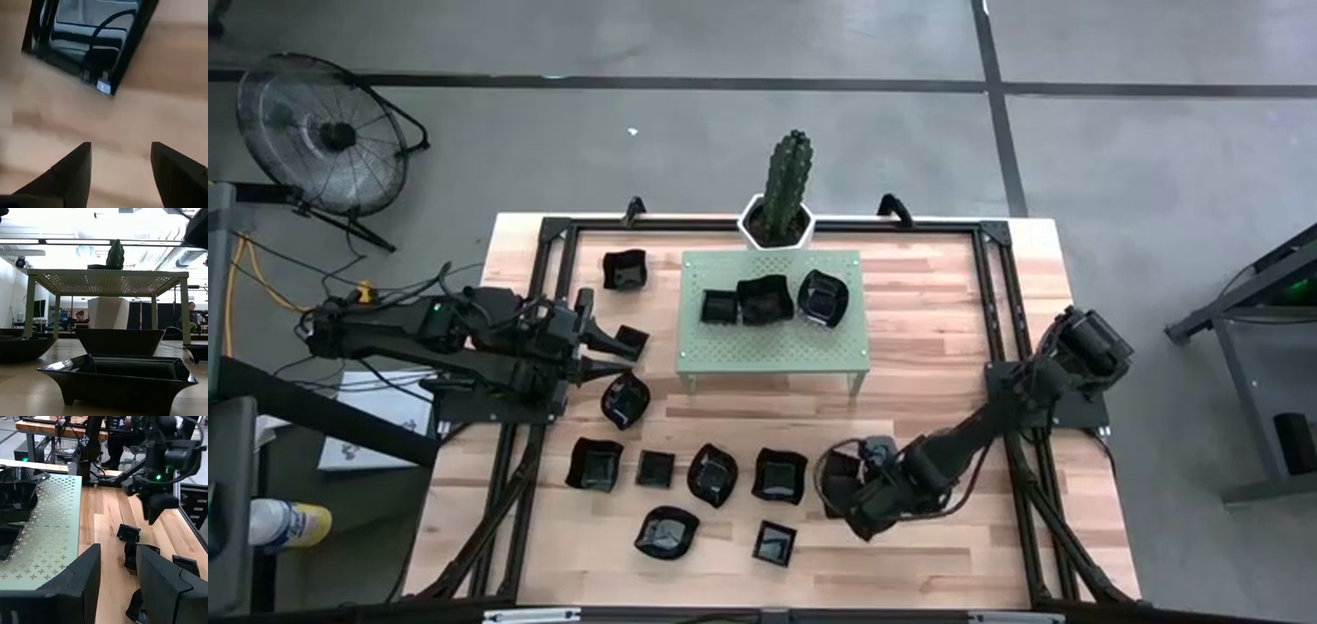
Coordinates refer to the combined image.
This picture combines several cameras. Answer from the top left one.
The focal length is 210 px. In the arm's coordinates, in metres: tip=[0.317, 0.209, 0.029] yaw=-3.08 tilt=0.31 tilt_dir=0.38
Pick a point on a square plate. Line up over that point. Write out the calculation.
Square plate: at (87, 38)
Going straight down, the gripper lands at: (134, 122)
Error right in the picture ≈ -0.028 m
Error up in the picture ≈ 0.053 m
Picture right, in the arm's axes = (cos(yaw), sin(yaw)) = (cos(-3.08), sin(-3.08)) = (-0.998, -0.062)
Picture up, in the arm's axes = (-sin(yaw), cos(yaw)) = (0.062, -0.998)
Move = error right × picture right + error up × picture up = -0.028 × (-0.998, -0.062) + 0.053 × (0.062, -0.998) = (0.031, -0.051) m
Target = tip + move = (0.317, 0.209) + (0.031, -0.051) = (0.348, 0.158) m
Length of the move = √(0.031² + (-0.051)²) = 0.060 m
Already lined up (within 0.02 m)? 0.060 ≥ 0.02, so no
